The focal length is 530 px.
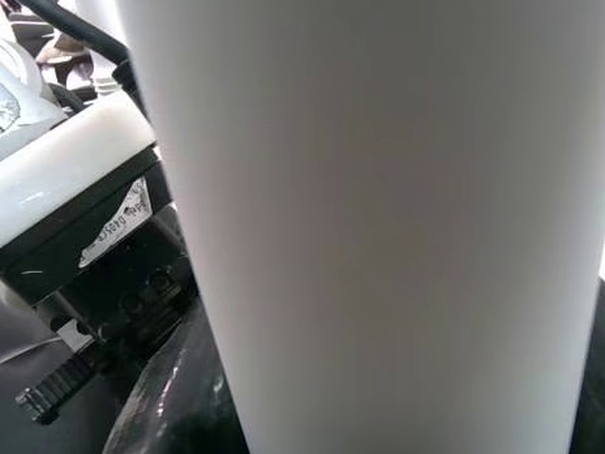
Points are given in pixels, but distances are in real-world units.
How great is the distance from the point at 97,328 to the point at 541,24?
0.126 m

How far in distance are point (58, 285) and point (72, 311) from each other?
0.024m

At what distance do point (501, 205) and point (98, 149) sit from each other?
9.1 centimetres

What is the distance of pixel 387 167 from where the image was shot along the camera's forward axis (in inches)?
1.83

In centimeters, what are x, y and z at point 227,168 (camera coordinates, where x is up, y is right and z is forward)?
(0.6, -0.7, 5.1)

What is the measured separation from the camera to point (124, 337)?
14.0 centimetres

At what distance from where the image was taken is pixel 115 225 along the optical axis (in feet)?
0.385

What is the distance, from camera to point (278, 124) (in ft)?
0.152

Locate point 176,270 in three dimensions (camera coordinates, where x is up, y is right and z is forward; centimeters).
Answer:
(-1.1, -3.2, 14.1)

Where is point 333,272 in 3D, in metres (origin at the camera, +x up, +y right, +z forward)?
(-0.004, 0.003, 0.052)

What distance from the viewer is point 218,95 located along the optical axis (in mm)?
47

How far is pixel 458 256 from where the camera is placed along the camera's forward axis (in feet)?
0.164

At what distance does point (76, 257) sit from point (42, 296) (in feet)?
0.034

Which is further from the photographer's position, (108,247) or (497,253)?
(108,247)

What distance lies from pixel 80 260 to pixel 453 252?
90 mm

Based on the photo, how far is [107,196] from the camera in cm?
11.5

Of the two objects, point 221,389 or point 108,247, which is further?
point 108,247

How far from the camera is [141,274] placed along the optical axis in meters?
0.139

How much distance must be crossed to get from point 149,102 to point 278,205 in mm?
17

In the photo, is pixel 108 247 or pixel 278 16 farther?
pixel 108 247

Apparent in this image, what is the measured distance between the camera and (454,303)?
5.2 cm
